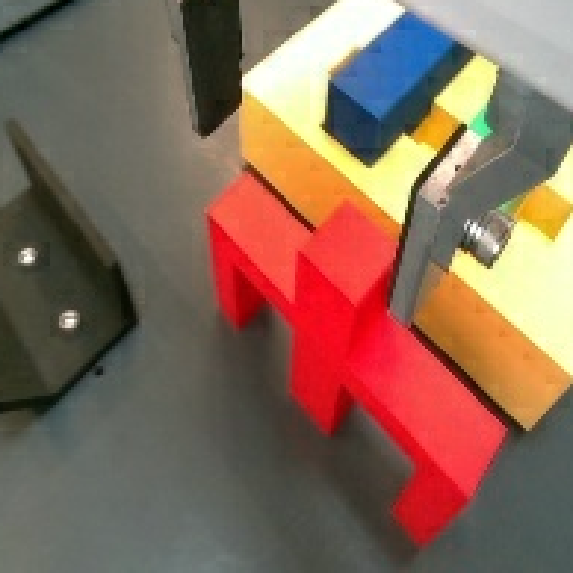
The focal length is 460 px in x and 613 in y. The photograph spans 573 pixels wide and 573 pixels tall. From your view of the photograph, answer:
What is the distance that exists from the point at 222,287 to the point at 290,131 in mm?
84

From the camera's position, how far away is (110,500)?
237 mm

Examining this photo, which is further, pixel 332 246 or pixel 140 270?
pixel 140 270

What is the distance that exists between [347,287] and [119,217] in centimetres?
20.2

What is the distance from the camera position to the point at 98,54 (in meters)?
0.396

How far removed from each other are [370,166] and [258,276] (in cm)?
8.9

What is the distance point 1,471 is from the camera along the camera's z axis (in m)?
0.242

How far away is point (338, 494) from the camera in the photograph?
0.242m

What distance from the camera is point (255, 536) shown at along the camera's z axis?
0.232 m

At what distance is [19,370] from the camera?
0.250 metres

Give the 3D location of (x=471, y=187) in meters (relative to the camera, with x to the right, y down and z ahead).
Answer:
(0.043, -0.017, 0.108)

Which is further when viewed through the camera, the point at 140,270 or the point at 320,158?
the point at 140,270

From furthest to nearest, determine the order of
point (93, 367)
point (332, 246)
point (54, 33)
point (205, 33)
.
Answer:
point (54, 33)
point (93, 367)
point (332, 246)
point (205, 33)

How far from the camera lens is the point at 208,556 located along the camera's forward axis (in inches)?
8.95

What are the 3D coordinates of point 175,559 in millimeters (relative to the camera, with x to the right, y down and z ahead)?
(-55, 102, 226)

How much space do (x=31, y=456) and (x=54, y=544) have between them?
40mm

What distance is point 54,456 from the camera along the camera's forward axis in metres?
0.246

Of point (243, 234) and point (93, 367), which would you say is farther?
point (93, 367)

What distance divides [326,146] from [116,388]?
0.163 m

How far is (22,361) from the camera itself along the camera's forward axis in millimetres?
257

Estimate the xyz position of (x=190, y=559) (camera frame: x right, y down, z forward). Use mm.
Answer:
(-48, 102, 226)

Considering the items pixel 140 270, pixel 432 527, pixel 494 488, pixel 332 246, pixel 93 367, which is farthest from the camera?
pixel 140 270

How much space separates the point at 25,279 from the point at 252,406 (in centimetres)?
15.8
